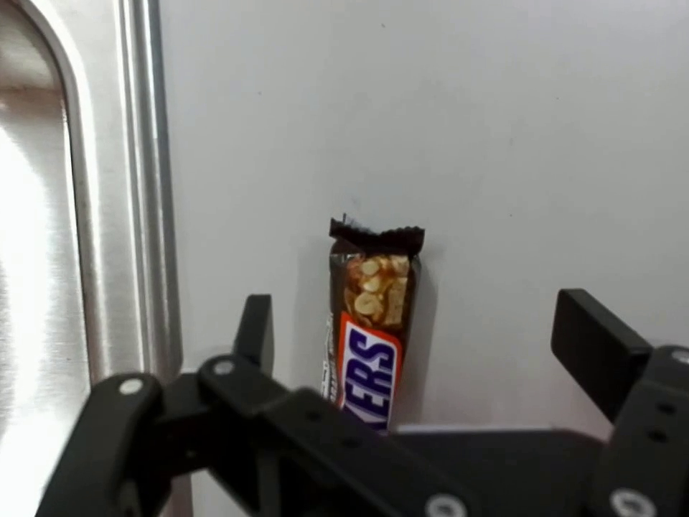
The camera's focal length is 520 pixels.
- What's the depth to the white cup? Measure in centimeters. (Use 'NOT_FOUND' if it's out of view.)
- NOT_FOUND
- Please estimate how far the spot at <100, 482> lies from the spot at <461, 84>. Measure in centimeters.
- 17 centimetres
